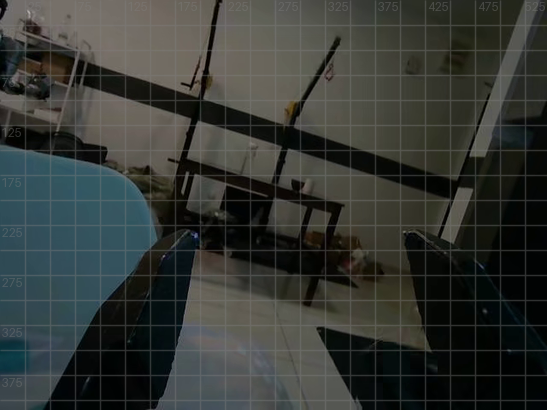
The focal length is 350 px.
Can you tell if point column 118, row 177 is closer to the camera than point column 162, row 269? no
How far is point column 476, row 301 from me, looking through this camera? Point column 476, row 301 has a depth from the camera of 7.3 centimetres.
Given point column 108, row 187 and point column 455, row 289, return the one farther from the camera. In terms of distance to the camera, between point column 108, row 187 and point column 455, row 289 the larger belongs to point column 108, row 187.
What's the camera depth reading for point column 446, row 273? Seen from the camera, point column 446, row 273 lies at a depth of 8.4 centimetres.
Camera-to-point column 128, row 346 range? The estimated depth of point column 128, row 346 from the camera is 6.5 centimetres.
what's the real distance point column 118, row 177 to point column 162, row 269 The 3D distance between point column 118, row 177 and point column 162, row 269 comes to 32.8 centimetres.
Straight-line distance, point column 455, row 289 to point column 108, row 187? The Euclidean distance from point column 455, row 289 to point column 108, row 187 measures 36.8 centimetres.
